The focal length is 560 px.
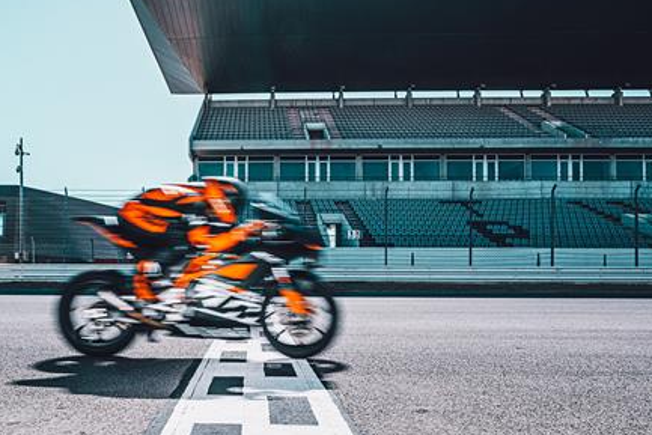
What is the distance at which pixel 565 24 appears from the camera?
3261cm

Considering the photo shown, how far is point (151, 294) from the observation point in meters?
4.26

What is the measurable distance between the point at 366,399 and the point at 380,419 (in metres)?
0.37

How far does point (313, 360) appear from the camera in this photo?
14.0 feet

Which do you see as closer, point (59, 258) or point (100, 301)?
point (100, 301)

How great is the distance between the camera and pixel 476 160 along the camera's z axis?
35655 mm

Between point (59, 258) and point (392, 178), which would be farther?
point (392, 178)

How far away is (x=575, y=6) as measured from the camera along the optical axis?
103 feet

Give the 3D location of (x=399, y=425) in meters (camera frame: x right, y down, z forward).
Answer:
(0.33, 0.98, 2.62)

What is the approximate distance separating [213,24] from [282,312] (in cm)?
2951

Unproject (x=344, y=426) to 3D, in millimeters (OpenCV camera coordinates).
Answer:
(75, 952, 2505)

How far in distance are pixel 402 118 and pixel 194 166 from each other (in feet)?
44.2

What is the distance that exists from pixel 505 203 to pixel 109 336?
2950 cm

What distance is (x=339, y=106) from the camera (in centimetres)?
3957

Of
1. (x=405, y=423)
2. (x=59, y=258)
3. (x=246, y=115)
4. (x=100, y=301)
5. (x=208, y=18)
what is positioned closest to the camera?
(x=405, y=423)

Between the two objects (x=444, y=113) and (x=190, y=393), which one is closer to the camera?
(x=190, y=393)

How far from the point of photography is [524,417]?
2.86 meters

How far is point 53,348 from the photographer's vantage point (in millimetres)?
4390

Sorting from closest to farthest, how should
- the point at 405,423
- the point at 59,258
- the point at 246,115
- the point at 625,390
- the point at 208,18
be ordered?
the point at 405,423, the point at 625,390, the point at 59,258, the point at 208,18, the point at 246,115

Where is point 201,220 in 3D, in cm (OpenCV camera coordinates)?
(-101, 3, 440)

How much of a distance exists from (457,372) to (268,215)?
1.82 metres

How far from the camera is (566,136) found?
118 ft

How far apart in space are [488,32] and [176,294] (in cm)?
3180
